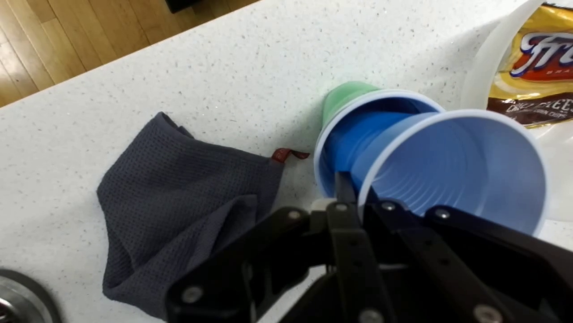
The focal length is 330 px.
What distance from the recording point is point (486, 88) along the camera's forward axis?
9.56 inches

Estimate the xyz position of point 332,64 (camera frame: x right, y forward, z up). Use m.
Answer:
(0.042, 0.311, 0.092)

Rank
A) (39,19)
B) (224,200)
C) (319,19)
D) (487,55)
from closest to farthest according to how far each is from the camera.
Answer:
(487,55) < (319,19) < (224,200) < (39,19)

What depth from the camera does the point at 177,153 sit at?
291 mm

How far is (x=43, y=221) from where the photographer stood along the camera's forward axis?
33.6 cm

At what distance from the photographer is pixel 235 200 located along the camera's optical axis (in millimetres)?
303

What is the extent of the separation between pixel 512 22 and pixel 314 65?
15.8 cm

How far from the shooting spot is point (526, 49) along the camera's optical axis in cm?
27.2

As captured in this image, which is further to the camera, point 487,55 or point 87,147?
point 87,147

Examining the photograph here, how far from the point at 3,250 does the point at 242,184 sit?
262mm

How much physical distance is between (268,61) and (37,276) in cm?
33.5

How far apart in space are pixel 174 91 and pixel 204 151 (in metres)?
0.065

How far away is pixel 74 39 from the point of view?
1117mm

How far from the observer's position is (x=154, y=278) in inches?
12.05

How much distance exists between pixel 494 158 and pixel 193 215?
0.256m

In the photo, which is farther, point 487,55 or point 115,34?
point 115,34

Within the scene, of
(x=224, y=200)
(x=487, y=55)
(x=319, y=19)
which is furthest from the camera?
(x=224, y=200)

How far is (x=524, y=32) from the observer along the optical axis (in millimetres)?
259

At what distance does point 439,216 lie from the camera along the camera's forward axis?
0.389 ft

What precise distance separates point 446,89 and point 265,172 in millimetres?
198

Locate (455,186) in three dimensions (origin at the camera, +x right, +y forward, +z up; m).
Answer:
(0.100, 0.197, -0.015)

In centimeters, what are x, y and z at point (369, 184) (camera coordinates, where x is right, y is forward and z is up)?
(3.5, 14.3, -1.0)
